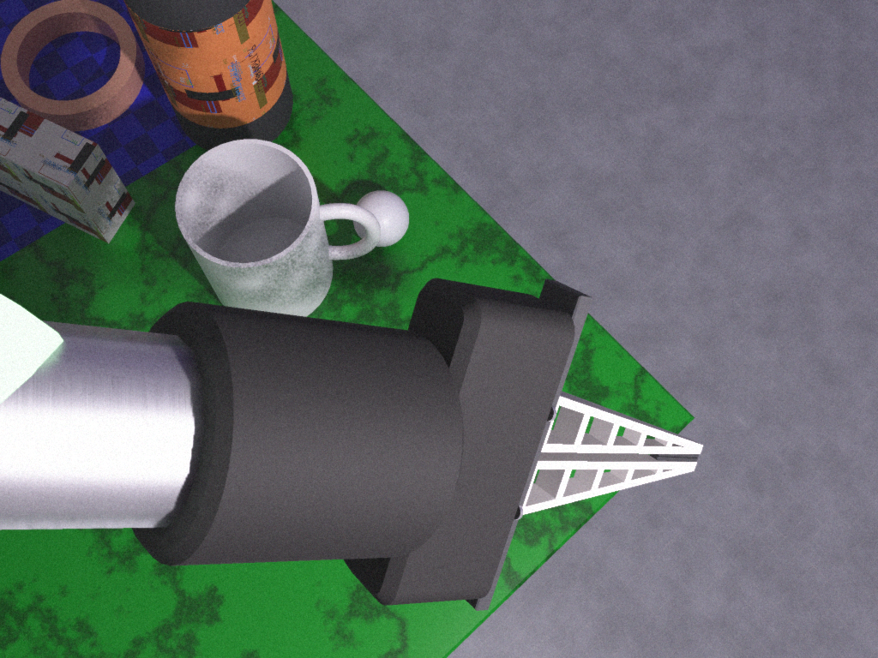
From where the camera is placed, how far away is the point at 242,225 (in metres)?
0.714

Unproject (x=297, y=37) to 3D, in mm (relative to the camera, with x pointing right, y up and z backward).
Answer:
(-110, 227, -770)

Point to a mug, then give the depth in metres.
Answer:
(259,222), 0.717 metres

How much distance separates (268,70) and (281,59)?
2.6 cm

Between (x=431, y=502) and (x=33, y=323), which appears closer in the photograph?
(x=33, y=323)

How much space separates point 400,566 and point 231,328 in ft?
0.312

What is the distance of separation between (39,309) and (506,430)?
505mm

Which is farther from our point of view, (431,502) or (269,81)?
(269,81)

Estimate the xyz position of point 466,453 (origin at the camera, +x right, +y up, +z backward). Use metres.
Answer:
(0.008, -0.036, -0.289)

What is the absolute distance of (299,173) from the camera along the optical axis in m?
0.624

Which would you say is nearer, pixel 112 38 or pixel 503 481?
pixel 503 481

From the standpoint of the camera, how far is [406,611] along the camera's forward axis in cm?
63.8

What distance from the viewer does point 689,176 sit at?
170.6 cm

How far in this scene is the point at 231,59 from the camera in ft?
2.058

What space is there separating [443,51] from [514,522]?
155.8 cm

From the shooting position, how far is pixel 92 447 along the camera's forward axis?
21.6 centimetres

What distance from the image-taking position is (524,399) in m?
0.294

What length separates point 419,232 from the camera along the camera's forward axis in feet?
2.365
